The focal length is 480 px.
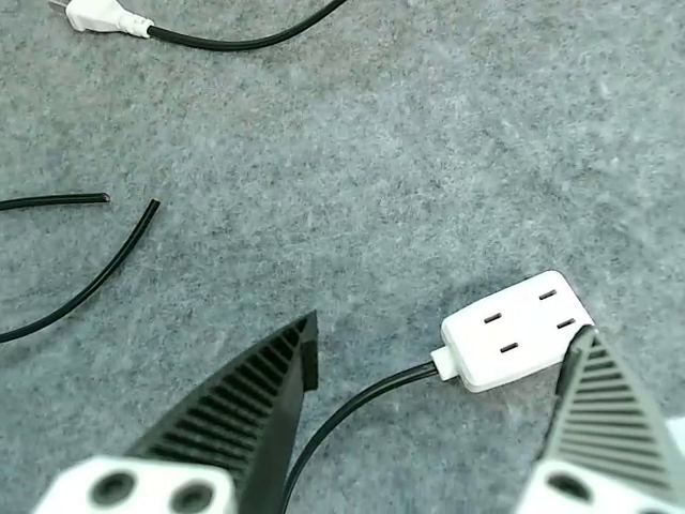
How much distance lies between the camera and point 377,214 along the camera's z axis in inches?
8.39

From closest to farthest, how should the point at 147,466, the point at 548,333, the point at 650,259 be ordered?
the point at 147,466 → the point at 548,333 → the point at 650,259

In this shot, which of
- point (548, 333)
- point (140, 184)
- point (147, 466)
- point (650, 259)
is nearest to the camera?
point (147, 466)

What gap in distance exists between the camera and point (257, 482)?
3.32 inches

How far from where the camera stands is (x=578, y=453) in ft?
0.261

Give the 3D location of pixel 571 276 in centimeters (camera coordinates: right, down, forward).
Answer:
(9.3, 0.8, 19.8)

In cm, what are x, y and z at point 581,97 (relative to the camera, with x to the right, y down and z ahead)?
(10.7, -7.1, 21.6)

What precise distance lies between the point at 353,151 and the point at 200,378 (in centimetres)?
12.0

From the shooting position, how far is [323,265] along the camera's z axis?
0.689 feet

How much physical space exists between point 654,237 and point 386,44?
0.146 meters

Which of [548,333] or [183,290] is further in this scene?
[183,290]

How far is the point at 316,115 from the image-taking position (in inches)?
8.97

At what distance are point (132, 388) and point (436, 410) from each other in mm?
127

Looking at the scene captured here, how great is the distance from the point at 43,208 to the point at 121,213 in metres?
0.040

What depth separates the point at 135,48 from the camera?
0.248 metres

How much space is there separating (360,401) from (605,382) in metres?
0.107

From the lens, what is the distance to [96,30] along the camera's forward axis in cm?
25.2

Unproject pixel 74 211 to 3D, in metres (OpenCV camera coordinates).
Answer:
(-0.126, -0.022, 0.228)

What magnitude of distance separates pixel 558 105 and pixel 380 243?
0.332 feet

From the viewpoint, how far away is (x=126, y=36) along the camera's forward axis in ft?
0.823

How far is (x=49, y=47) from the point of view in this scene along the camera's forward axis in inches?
10.00

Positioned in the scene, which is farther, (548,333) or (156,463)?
(548,333)
